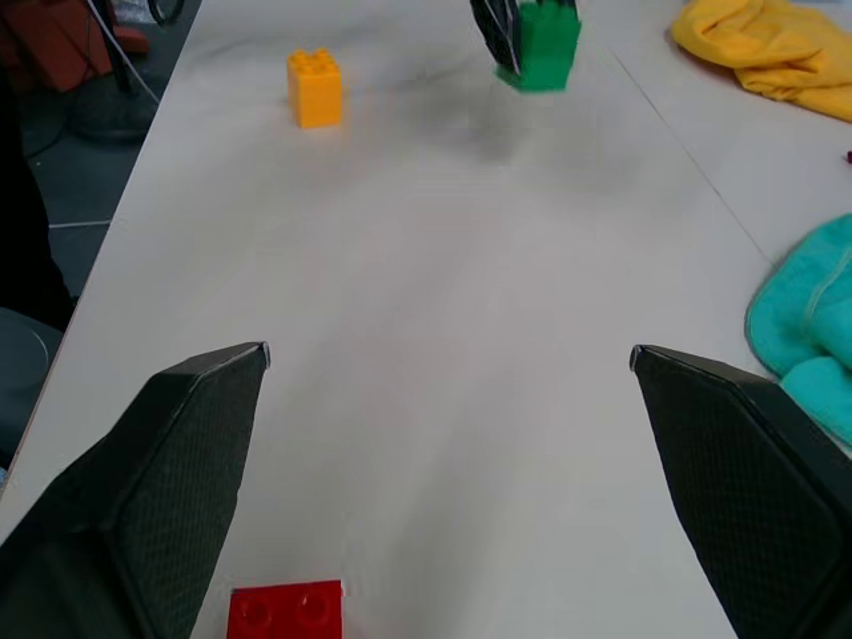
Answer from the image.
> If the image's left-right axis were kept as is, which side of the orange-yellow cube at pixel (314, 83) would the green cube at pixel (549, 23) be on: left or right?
Right
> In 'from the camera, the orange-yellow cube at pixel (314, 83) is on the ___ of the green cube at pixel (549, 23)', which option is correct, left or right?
Left
